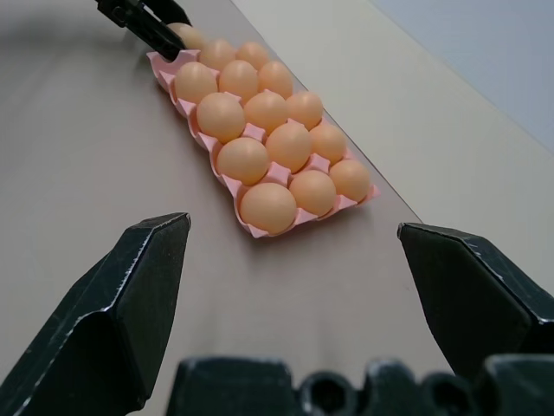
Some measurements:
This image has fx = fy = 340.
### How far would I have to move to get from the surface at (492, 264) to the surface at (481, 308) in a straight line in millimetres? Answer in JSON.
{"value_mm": 9}

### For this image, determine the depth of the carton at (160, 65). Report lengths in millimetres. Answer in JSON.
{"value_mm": 339}

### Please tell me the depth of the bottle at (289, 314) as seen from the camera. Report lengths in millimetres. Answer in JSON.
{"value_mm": null}

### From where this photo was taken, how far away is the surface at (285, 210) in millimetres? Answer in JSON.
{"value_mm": 252}

